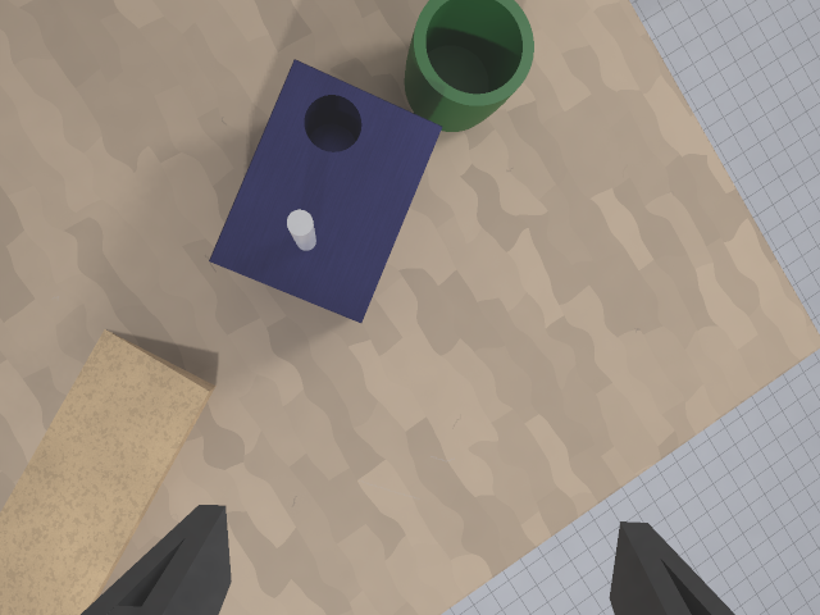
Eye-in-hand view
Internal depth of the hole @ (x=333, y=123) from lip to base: 0.039m
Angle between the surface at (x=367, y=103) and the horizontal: 0°
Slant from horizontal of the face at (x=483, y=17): 89°
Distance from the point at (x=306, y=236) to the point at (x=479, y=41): 0.164m
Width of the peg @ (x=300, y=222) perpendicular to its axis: 0.007m
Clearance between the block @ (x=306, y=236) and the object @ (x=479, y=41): 0.017m
